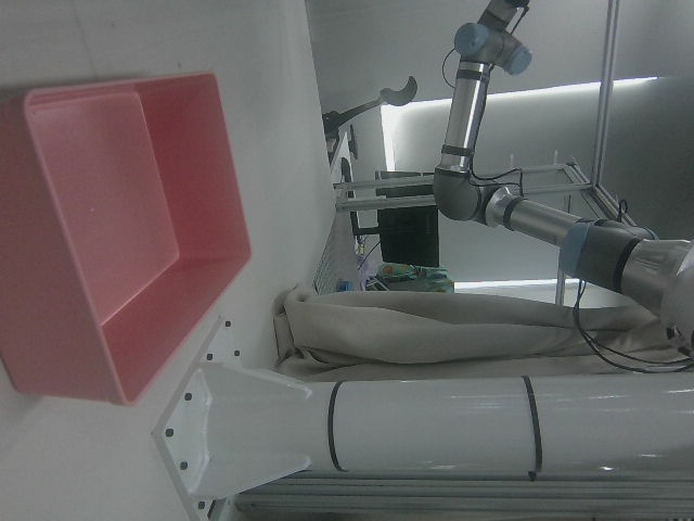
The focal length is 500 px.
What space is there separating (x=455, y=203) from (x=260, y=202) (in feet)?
1.82

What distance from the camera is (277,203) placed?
1.15 meters

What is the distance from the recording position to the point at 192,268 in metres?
0.64

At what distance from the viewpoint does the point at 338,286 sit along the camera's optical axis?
1859 millimetres

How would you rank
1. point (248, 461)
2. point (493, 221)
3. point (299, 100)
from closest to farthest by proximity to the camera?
point (248, 461) < point (493, 221) < point (299, 100)

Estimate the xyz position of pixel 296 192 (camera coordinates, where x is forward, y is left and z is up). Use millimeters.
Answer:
(1334, 142, 175)

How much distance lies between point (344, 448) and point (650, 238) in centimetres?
73.7

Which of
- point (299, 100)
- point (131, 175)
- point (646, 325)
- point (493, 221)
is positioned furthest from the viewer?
point (299, 100)

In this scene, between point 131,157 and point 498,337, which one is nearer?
point 131,157

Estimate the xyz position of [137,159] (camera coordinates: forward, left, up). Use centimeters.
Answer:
(59.9, 25.4, 11.9)

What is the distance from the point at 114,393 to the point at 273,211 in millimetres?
771

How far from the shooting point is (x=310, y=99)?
1.57 meters

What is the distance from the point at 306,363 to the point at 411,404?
435mm

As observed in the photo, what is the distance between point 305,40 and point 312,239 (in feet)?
2.04

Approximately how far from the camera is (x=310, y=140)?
1.53 metres

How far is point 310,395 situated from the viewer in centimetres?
69.4

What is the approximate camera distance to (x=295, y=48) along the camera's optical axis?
1.42 metres

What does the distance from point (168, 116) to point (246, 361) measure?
0.46 metres

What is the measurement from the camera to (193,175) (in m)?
0.64

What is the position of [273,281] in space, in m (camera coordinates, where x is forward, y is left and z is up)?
(1.094, 0.166, -0.051)

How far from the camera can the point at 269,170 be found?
1109mm

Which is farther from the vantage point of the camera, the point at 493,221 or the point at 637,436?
the point at 493,221

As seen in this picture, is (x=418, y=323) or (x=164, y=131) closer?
(x=164, y=131)
